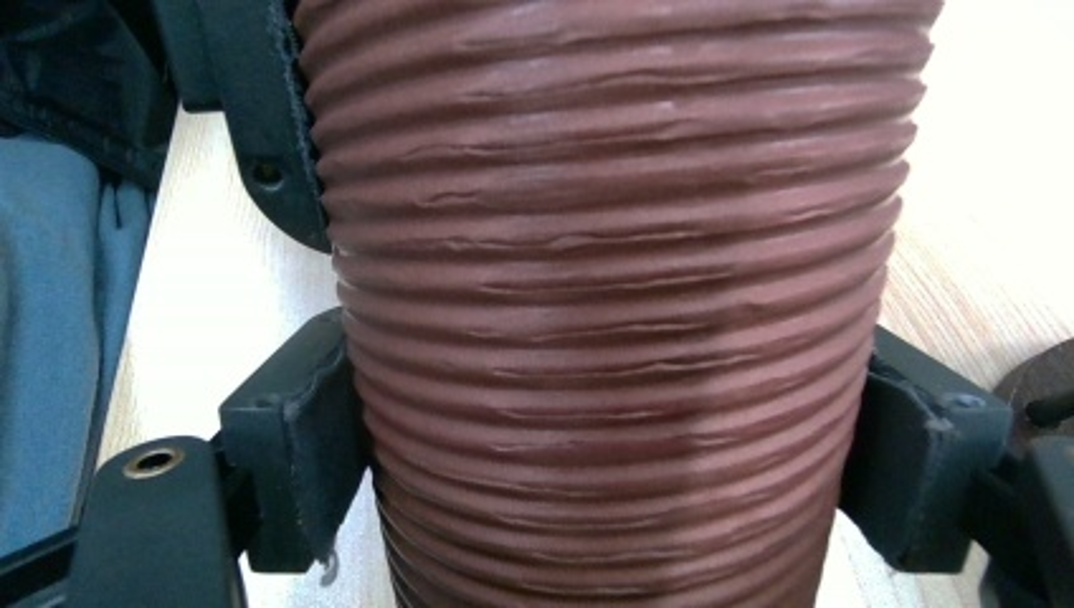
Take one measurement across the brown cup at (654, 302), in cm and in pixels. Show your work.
Real span ≈ 6.2 cm
Opposite edges: (343, 302), (877, 302)
Apparent span = 877 - 343 = 534 px
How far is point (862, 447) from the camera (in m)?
0.07
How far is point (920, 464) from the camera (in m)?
0.07
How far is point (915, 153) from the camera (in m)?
0.22
